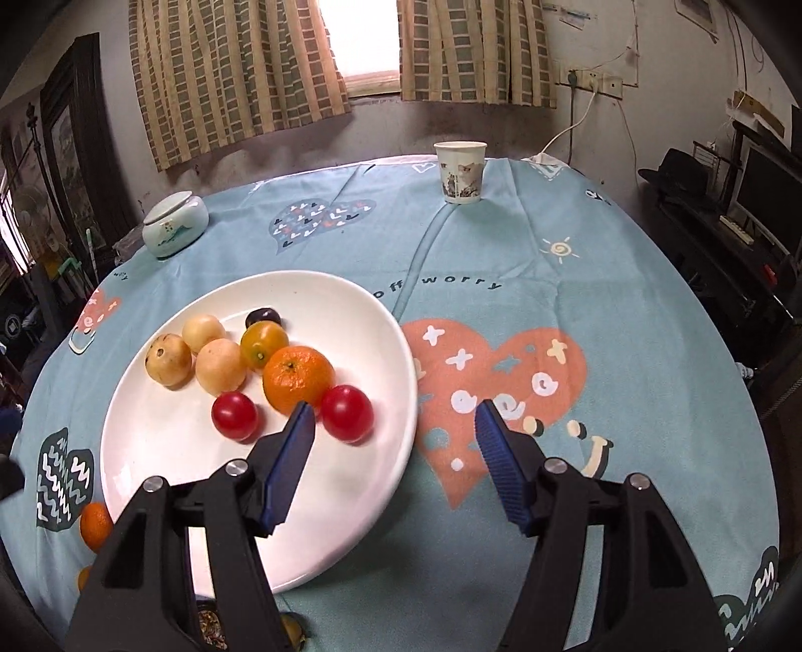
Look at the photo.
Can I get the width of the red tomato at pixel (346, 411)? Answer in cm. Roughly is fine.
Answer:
3
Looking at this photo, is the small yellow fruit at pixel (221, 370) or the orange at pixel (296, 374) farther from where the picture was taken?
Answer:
small yellow fruit
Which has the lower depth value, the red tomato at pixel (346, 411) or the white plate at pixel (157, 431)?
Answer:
red tomato
